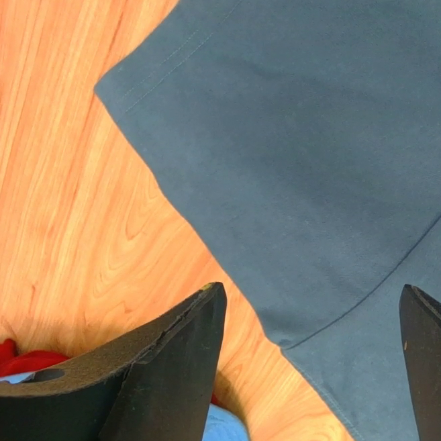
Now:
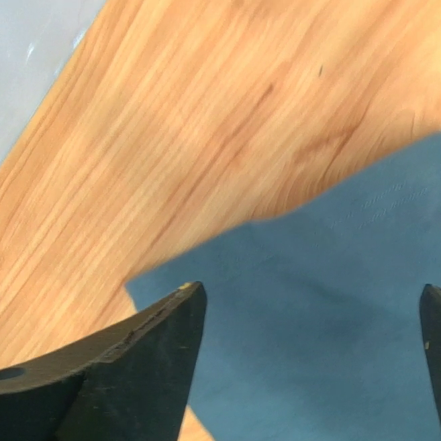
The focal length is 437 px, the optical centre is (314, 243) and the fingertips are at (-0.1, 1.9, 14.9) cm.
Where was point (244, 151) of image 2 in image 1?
out of view
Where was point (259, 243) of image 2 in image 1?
[193, 27]
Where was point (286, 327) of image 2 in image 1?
[230, 111]
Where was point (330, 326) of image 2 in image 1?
[267, 103]
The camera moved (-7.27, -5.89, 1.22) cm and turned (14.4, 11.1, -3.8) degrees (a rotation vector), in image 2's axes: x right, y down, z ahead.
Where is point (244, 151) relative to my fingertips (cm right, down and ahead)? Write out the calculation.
Match in image 1: out of view, so can't triangulate
Depth ≈ 21.4 cm
Right of the camera = (x − centre x) × depth / focal length = (244 − 314) × 21.4 / 437 = -3.4 cm
Down from the camera = (y − centre y) × depth / focal length = (151 − 243) × 21.4 / 437 = -4.5 cm
Offset = (right, down, depth) − fingertips = (-3.4, -4.5, 21.4) − (-0.1, 1.9, 14.9) = (-3.3, -6.4, 6.5) cm
Between the fingers? no
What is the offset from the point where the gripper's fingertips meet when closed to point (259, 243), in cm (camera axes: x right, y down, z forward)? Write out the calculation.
Match in image 1: (193, 27)
Lens distortion: small
With the camera's turn undone = (193, 27) rotated by (-14.4, -11.1, 3.8) degrees = (122, 131)
Parallax in x = 122 − 259 = -137 px
Pixels from centre = 122 − 314 = -192 px
Depth = (focal length × move right − pixels from centre × move ahead) / parallax = (437 × (-7.27) − (-192) × 1.22) / (-137) = (-3176.99 − (-234.24)) / (-137) = -2942.75 / (-137) = 21.5 cm
Right of the camera = (x − centre x) × depth / focal length = (259 − 314) × 21.5 / 437 = -2.7 cm
Down from the camera = (y − centre y) × depth / focal length = (243 − 243) × 21.5 / 437 = 0.0 cm
Offset = (right, down, depth) − fingertips = (-2.7, 0.0, 21.5) − (-0.1, 1.9, 14.9) = (-2.6, -1.9, 6.6) cm
Between the fingers? no
